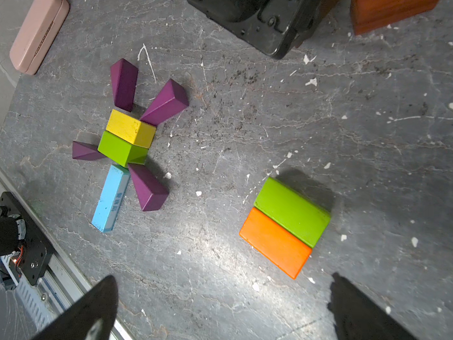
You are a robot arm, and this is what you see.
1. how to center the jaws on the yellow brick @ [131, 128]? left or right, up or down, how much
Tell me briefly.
Slide 0.125m left and 0.002m up.
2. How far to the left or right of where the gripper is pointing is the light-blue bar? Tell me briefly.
Just about 0.163m left.
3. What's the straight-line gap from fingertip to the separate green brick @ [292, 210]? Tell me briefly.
0.106m.
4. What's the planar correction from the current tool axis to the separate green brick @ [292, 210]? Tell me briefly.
It's 0.054m right and 0.029m down.
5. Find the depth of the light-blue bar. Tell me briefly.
That's 0.298m.
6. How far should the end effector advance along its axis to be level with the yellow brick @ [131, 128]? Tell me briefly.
0.201m or so.
